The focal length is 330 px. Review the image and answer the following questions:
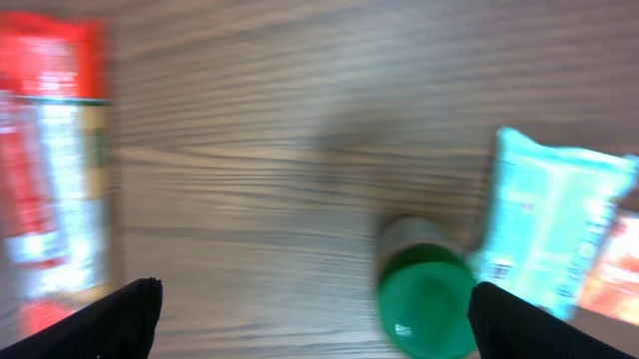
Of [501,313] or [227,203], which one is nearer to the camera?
[501,313]

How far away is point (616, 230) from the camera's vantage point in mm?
217

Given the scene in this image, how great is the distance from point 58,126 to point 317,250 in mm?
228

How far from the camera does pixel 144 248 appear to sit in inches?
11.84

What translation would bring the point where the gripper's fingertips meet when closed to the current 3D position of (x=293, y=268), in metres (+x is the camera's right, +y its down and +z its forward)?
(-0.020, 0.045, 0.188)

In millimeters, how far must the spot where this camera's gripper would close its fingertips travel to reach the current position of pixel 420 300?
111

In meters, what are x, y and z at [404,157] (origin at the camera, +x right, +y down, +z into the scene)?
(0.068, -0.016, 0.251)

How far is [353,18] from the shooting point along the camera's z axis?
0.237m

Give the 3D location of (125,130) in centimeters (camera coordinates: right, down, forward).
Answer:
(-16.7, -4.2, 28.0)

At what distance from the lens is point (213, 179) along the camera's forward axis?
10.92 inches

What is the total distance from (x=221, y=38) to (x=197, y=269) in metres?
0.202

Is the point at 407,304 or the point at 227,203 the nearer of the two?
the point at 407,304

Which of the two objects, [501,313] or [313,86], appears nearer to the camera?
[501,313]

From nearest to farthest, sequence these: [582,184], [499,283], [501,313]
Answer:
[501,313] → [582,184] → [499,283]

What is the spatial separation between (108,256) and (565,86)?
1.292 ft

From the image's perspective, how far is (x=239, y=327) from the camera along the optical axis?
30.3 centimetres

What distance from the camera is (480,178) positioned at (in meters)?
0.246

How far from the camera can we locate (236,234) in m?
0.284

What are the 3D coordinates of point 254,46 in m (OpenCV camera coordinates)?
(-0.049, -0.102, 0.251)

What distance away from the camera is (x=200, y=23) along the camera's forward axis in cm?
25.4

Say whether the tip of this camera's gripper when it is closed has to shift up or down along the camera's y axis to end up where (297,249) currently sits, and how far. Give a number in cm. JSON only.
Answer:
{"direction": "down", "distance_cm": 2.7}

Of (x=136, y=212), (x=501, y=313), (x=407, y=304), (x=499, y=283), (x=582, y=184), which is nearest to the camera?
(x=501, y=313)

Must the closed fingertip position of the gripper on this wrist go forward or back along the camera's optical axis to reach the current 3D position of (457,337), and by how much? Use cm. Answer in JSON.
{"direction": "forward", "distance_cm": 8.8}

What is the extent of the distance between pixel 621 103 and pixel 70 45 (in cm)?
40.2

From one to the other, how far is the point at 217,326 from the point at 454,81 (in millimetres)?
297

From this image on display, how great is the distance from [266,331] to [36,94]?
270mm

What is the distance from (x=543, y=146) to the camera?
21.7 centimetres
